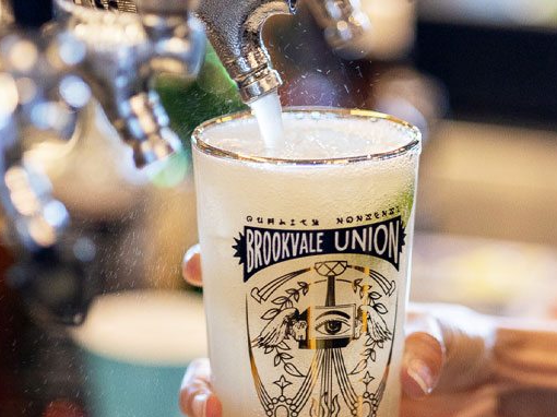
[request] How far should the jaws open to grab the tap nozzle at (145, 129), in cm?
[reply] The tap nozzle at (145, 129): about 1.9 centimeters.
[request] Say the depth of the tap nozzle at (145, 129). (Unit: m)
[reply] Approximately 0.629 meters.
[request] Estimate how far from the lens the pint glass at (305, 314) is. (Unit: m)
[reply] Looks like 0.610 meters.
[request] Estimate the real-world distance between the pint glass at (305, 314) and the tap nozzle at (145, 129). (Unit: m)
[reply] Roughly 0.093 meters in a straight line.
